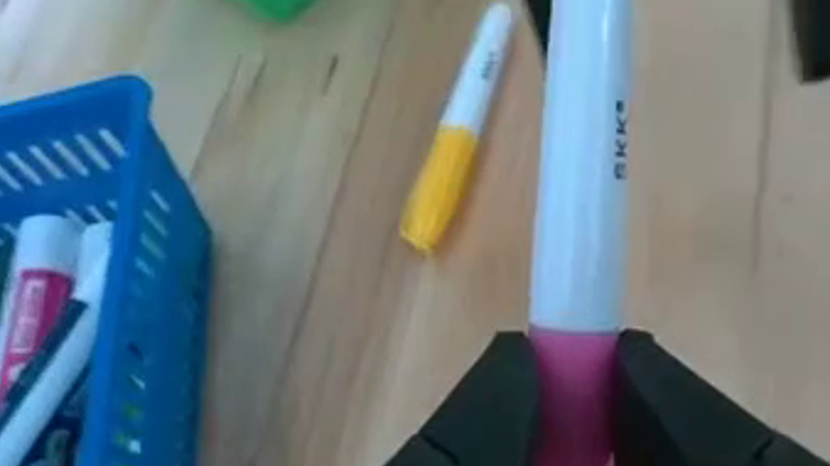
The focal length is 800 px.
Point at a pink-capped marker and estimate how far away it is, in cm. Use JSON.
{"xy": [583, 175], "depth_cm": 10.0}
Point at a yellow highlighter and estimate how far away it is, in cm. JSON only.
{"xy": [445, 168], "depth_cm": 22.5}
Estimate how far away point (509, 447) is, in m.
0.07
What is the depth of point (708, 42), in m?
0.24
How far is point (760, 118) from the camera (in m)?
0.22
